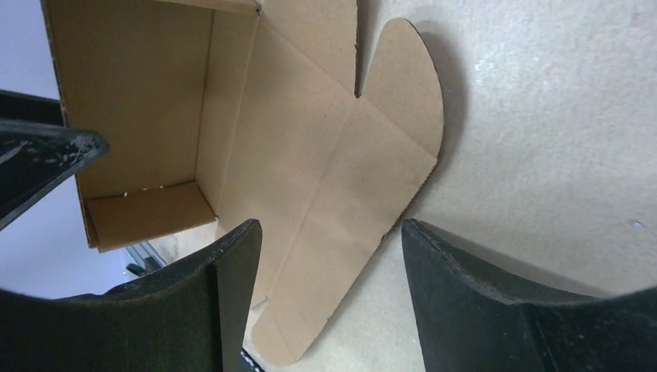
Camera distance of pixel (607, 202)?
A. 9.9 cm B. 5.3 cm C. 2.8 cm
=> A. 9.9 cm
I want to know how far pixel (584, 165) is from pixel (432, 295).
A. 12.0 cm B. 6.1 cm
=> B. 6.1 cm
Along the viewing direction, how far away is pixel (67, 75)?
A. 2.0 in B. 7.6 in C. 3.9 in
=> B. 7.6 in
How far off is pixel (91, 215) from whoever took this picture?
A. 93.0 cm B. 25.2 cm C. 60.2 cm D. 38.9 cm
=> B. 25.2 cm
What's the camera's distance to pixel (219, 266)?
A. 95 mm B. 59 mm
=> A. 95 mm
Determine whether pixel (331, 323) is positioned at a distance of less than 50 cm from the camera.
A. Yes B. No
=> A. Yes
